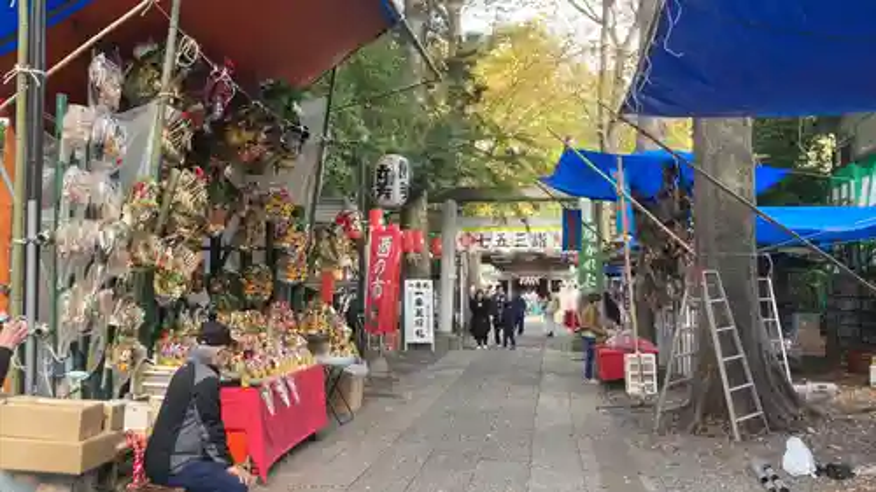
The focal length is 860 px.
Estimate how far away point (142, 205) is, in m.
5.889
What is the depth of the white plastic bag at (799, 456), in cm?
732.8
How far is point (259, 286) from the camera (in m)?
8.559
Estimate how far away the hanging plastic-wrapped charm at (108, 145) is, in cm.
584.4
